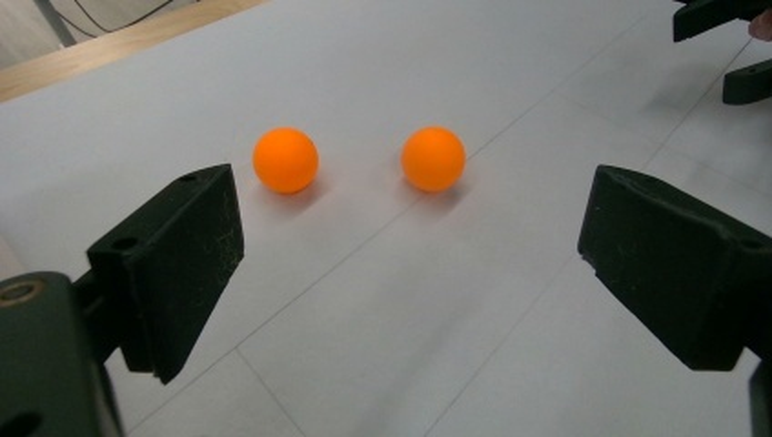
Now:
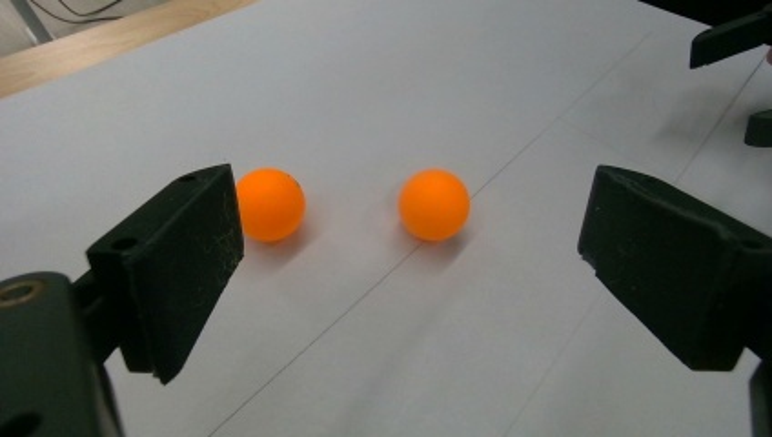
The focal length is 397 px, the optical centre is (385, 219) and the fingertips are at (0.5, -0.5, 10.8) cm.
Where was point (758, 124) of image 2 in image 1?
[733, 80]
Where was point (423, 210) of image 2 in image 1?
[423, 163]
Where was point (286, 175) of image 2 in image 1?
[301, 134]
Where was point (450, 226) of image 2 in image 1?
[448, 177]
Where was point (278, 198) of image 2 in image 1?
[294, 154]
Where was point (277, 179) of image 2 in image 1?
[293, 137]
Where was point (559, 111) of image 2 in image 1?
[554, 86]
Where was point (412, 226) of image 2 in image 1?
[413, 177]
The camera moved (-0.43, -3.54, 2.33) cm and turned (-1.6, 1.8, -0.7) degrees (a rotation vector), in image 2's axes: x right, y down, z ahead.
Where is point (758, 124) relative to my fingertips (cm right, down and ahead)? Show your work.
Same point in image 1: (733, 80)
Lens distortion: small
Without the rotation = (733, 80) rotated by (1.6, -1.8, 0.7) degrees = (716, 75)
Disparity in y = 75 - 124 = -49 px
Pixels from centre = 75 - 219 = -144 px
Depth = (focal length * move down - pixels from centre * move ahead) / disparity = (397 * (-3.54) - (-144) * 2.33) / (-49) = (-1405.38 - (-335.52)) / (-49) = -1069.86 / (-49) = 21.8 cm
Right of the camera ~ 20.7 cm
Down from the camera ~ -5.2 cm
From the fingertips = (right, down, depth) - fingertips = (20.7, -5.2, 21.8) - (0.5, -0.5, 10.8) = (20.2, -4.7, 11.0) cm
Between the fingers? no
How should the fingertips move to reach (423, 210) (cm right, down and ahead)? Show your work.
Same point in image 1: (423, 163)
Lens distortion: small
Without the rotation = (423, 163) rotated by (1.6, -1.8, 0.7) degrees = (411, 152)
Disparity in y = 152 - 210 = -58 px
Pixels from centre = 152 - 219 = -67 px
Depth = (focal length * move down - pixels from centre * move ahead) / disparity = (397 * (-3.54) - (-67) * 2.33) / (-58) = (-1405.38 - (-156.11)) / (-58) = -1249.27 / (-58) = 21.5 cm
Right of the camera = (x - centre x) * depth / focal length = (423 - 385) * 21.5 / 397 = 2.1 cm
Down from the camera = (y - centre y) * depth / focal length = (210 - 219) * 21.5 / 397 = -0.5 cm
From the fingertips = (right, down, depth) - fingertips = (2.1, -0.5, 21.5) - (0.5, -0.5, 10.8) = (1.6, 0.0, 10.7) cm
Between the fingers? no
